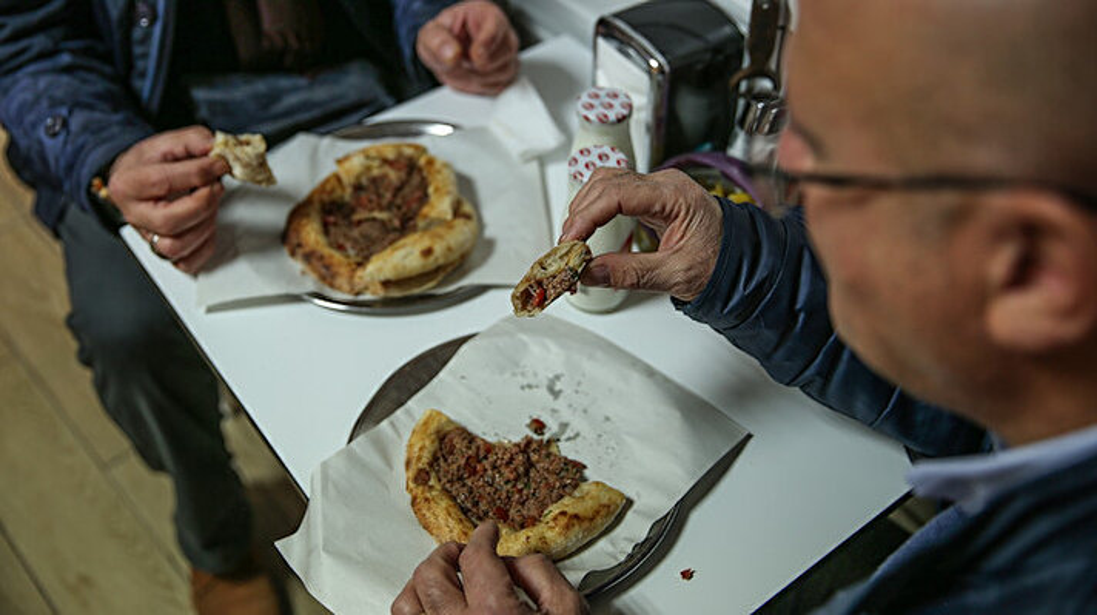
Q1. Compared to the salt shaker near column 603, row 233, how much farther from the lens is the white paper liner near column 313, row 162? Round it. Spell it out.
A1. eight inches

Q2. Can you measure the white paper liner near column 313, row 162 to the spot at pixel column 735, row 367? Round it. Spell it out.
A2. twenty inches

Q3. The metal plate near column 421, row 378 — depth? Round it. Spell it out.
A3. forty-six inches

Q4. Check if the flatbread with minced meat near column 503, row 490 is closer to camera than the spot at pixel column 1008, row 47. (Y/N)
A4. N

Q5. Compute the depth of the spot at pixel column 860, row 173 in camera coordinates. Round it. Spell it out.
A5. thirty inches

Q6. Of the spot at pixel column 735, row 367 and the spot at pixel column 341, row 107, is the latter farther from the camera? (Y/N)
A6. Y

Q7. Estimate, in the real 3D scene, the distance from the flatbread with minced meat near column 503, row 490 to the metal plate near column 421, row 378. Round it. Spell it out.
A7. five inches

